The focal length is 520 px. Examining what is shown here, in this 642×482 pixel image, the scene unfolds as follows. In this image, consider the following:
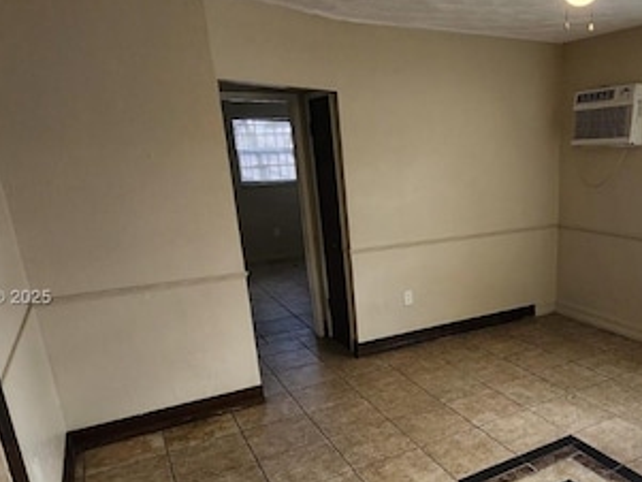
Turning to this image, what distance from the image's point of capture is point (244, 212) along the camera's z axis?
802 cm

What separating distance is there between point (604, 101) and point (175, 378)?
353 cm

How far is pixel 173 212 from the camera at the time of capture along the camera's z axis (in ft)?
10.6

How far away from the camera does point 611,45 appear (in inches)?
146

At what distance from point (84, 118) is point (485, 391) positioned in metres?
2.66

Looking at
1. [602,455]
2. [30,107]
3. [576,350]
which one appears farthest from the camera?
[576,350]

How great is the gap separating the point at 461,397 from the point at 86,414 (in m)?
2.12

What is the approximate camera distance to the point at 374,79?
3786 millimetres

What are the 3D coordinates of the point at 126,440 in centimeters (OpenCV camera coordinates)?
(-102, 115, 323)

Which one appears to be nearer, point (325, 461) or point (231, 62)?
point (325, 461)

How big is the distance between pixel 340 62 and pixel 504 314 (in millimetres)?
2446

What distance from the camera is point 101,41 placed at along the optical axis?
9.92 ft

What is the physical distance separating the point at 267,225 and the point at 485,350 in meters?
4.86

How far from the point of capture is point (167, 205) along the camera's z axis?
320 cm

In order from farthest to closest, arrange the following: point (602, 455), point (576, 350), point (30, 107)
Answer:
point (576, 350), point (30, 107), point (602, 455)

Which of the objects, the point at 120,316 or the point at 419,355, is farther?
the point at 419,355

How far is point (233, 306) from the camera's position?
3.40 m

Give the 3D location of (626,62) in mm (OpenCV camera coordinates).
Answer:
(2273, -1337, 3594)

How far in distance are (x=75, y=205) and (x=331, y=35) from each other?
1810 mm

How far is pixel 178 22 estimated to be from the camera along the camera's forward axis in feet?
10.2

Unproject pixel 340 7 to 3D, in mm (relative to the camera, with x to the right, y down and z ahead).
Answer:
(178, -1365, 3355)

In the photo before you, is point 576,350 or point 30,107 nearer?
point 30,107

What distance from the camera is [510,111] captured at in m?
4.17
